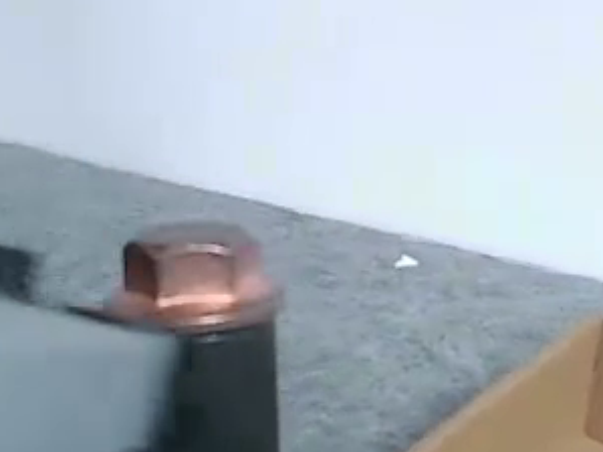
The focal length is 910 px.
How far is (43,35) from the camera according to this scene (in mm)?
548

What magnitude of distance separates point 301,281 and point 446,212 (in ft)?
0.305

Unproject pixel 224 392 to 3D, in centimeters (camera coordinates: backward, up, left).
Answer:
(-10.2, -1.9, 0.9)

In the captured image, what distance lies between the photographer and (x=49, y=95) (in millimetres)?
563

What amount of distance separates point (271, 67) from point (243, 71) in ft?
0.057

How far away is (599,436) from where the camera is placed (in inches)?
12.95

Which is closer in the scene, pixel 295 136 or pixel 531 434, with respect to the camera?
pixel 531 434

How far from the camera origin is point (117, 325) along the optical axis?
10.4 cm

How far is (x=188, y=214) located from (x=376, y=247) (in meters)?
0.106

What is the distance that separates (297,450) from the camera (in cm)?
32.2

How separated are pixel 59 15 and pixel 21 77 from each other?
0.175 feet

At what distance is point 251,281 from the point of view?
10.7 cm

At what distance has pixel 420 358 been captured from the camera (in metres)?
0.380

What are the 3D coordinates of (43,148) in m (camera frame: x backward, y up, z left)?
(-0.579, 0.049, 0.164)

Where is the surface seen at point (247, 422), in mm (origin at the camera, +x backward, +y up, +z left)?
(-105, -23, 6)

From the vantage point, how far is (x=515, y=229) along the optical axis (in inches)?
18.39

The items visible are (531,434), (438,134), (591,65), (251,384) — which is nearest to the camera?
(251,384)

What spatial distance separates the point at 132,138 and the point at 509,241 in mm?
229

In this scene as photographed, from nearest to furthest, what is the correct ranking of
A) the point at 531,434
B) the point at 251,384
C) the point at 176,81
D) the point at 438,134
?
the point at 251,384 < the point at 531,434 < the point at 438,134 < the point at 176,81

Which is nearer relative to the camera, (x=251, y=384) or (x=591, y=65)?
(x=251, y=384)

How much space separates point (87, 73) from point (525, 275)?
27.8 cm

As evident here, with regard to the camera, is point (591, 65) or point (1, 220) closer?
point (591, 65)

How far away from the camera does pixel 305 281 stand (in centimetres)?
43.7
